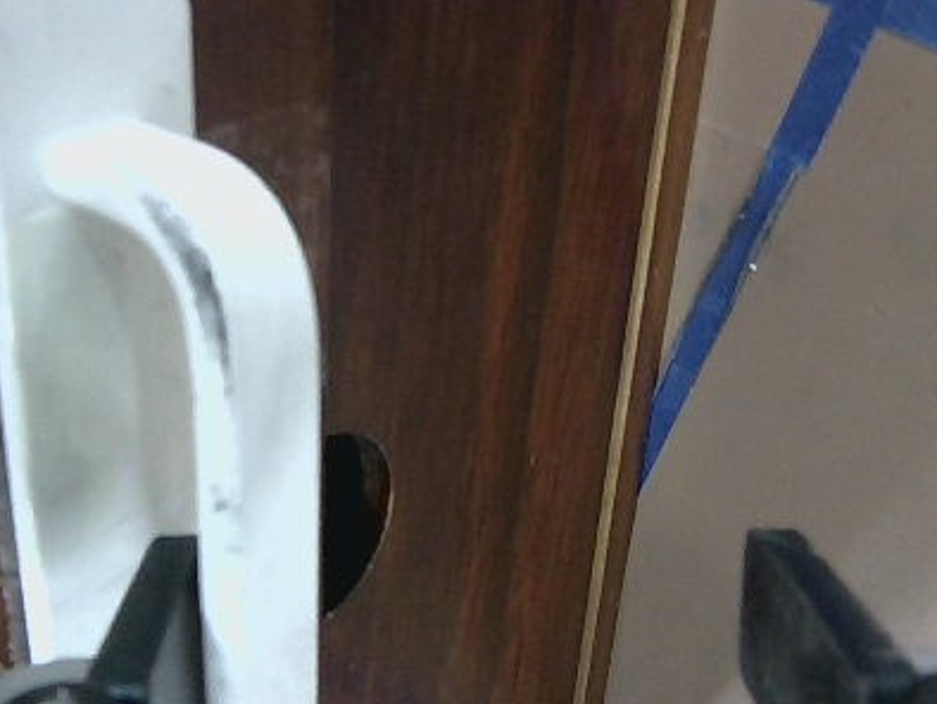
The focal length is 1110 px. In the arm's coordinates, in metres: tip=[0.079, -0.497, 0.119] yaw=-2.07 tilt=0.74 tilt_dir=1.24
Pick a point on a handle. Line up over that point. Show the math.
Handle: pixel (241, 443)
Spot straight below the gripper: (474, 568)
Error right in the image ≈ 0.003 m
Error up in the image ≈ 0.036 m
Image right, in the arm's axes = (cos(yaw), sin(yaw)) = (cos(-2.07), sin(-2.07)) = (-0.479, -0.878)
Image up, in the arm's axes = (-sin(yaw), cos(yaw)) = (0.878, -0.479)
Move = error right · image right + error up · image up = 0.003 · (-0.479, -0.878) + 0.036 · (0.878, -0.479) = (0.030, -0.020) m
New position = tip + move = (0.079, -0.497) + (0.030, -0.020) = (0.109, -0.517) m
Length of the move = √(0.030² + (-0.020)²) = 0.036 m
Already lined up (within 0.02 m)? 0.036 ≥ 0.02, so no
